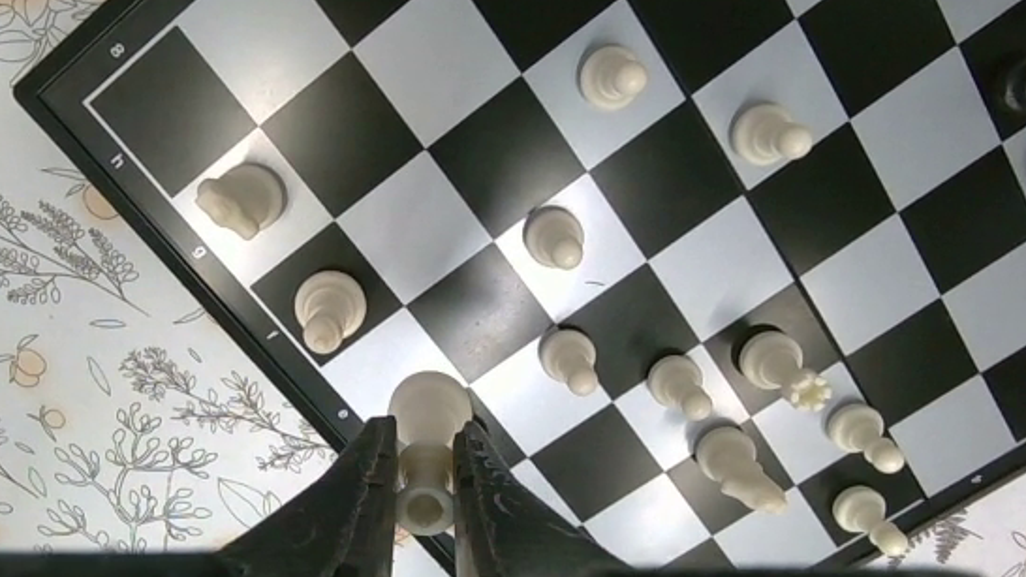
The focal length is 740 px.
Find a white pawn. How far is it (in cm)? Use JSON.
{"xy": [854, 427], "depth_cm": 22.1}
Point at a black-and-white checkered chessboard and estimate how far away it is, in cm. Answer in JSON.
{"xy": [365, 59], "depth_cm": 18.8}
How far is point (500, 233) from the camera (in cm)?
20.5
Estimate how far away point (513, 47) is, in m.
0.188
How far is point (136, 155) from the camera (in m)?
0.195
